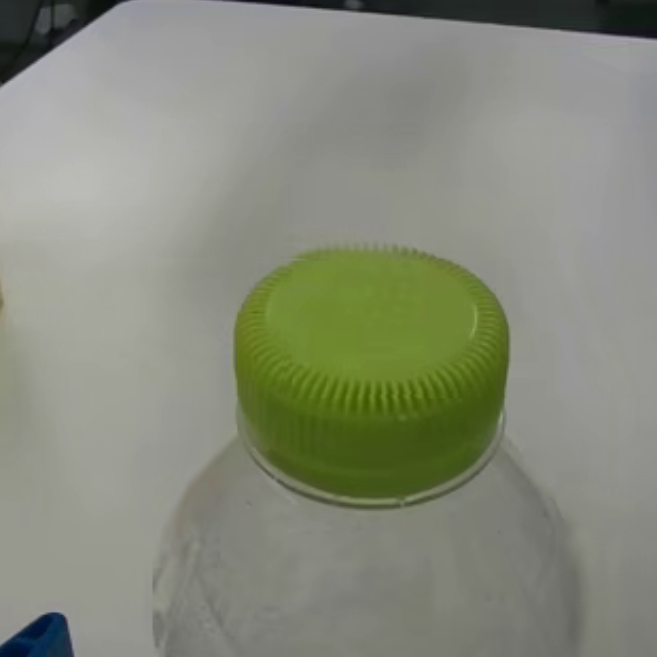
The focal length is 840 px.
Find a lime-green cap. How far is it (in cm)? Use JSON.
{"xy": [371, 367], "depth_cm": 8.4}
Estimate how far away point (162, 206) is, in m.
0.514
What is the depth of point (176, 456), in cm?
35.8
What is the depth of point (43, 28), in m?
2.798
